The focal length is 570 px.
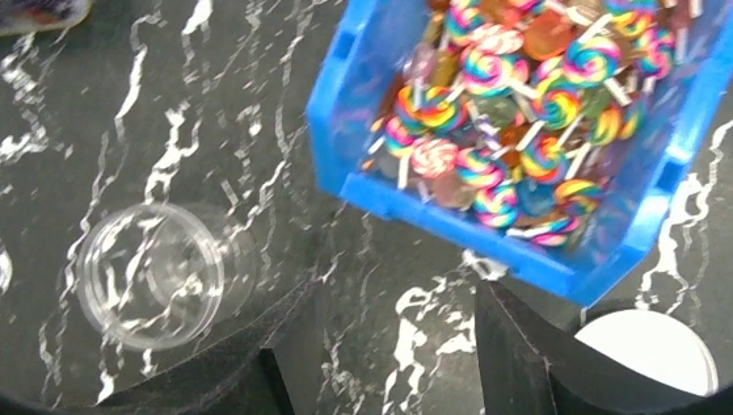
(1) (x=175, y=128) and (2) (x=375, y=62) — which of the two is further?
(1) (x=175, y=128)

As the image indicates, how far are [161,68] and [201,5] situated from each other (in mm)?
49

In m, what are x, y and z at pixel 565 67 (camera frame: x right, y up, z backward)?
(0.097, 0.068, -0.271)

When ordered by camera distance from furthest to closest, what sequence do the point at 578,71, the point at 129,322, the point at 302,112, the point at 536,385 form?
the point at 129,322
the point at 302,112
the point at 578,71
the point at 536,385

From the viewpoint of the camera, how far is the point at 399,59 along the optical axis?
0.975 feet

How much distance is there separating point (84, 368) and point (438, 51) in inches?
12.81

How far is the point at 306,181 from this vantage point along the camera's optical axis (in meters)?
0.366

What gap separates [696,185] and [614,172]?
6.7 centimetres

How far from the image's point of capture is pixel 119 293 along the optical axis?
40.1cm

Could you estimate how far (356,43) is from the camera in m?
0.239

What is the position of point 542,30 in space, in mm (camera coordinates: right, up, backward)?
(86, 86, -273)

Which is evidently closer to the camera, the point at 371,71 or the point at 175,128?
the point at 371,71

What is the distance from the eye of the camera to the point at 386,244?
0.354 m

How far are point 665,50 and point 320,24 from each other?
20.1 cm

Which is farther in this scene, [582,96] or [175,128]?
[175,128]

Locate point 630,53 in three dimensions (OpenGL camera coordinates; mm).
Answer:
(125, 73, -261)

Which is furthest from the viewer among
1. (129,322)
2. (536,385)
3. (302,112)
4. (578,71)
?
(129,322)

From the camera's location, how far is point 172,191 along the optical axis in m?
0.389

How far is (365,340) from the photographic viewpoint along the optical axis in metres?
0.358

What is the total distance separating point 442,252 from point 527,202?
0.237 ft

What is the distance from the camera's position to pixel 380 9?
0.247 metres

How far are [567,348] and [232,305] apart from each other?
12.40 inches

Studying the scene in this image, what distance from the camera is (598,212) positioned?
0.285m
